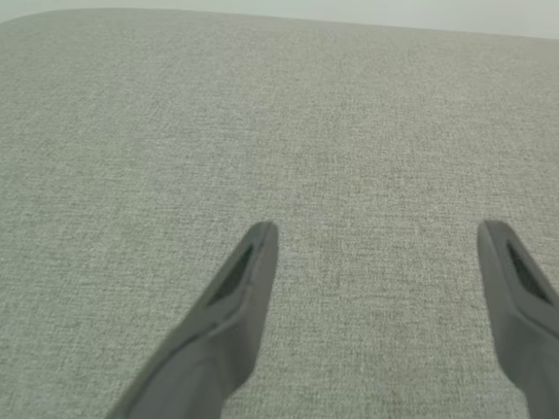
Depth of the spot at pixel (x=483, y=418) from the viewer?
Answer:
That's 15.1 cm.
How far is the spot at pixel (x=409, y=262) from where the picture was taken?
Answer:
Somewhere near 19.3 cm.
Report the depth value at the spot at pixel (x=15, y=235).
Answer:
I'd estimate 21.8 cm.
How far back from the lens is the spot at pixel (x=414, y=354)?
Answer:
The camera is 16.7 cm from the spot at pixel (x=414, y=354).
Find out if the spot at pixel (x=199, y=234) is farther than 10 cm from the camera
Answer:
Yes.
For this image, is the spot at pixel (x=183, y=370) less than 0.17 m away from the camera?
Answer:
Yes.
